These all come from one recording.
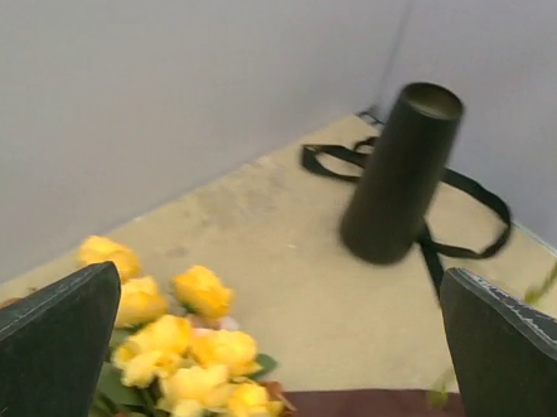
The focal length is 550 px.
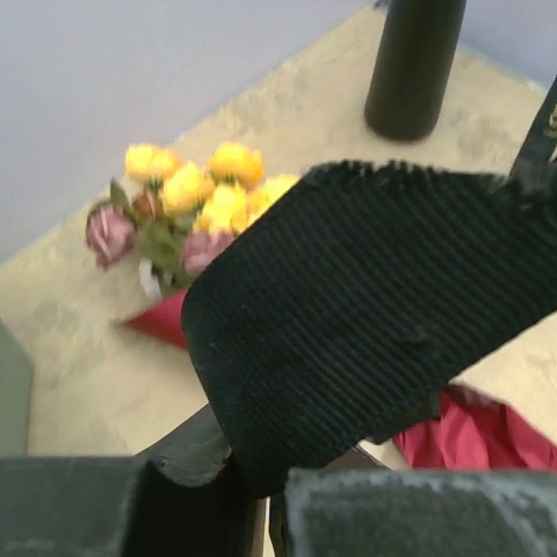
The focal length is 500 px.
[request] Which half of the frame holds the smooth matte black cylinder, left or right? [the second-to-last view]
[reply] Right
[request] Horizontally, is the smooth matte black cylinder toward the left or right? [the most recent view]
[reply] Right
